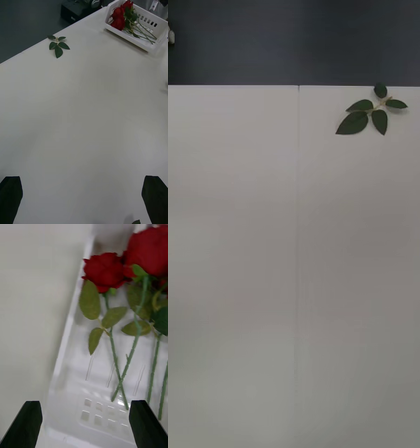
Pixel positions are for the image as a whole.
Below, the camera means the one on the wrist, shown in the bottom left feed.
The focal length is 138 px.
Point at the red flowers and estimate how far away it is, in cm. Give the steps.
Position in the image: (108, 271)
Endpoints: (84, 275), (122, 270)
Span in pixels = √((122 - 84)² + (275 - 270)²) = 38 px
True span ≈ 6.4 cm
Distance = focal length × true span / span in pixels = 138 × 6.4 / 38 = 23.2 cm
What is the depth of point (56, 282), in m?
0.31
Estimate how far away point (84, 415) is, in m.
0.25
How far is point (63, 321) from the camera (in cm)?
31.4
